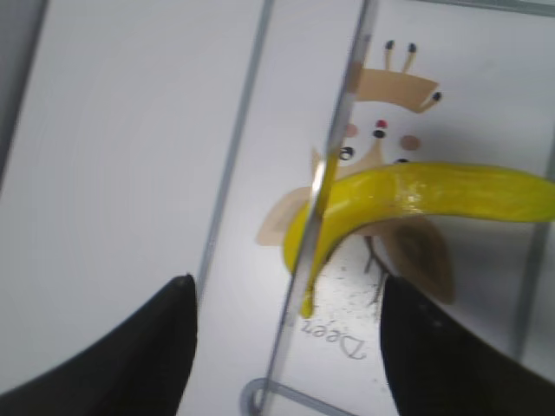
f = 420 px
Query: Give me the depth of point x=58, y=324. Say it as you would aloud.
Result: Three hundred eighty-four millimetres.
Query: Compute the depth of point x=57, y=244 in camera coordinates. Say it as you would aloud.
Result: Three hundred eighty-seven millimetres.
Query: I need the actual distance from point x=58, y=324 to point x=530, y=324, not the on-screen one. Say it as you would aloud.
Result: Three hundred seventy-five millimetres.
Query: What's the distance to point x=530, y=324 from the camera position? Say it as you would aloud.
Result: Two hundred seventy-two millimetres.
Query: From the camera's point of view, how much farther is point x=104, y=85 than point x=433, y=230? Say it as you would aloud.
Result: Eighty-nine millimetres.
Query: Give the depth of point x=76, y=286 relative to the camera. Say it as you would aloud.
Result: Three hundred seventy-nine millimetres.
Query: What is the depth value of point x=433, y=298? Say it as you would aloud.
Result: Two hundred eighty-seven millimetres.
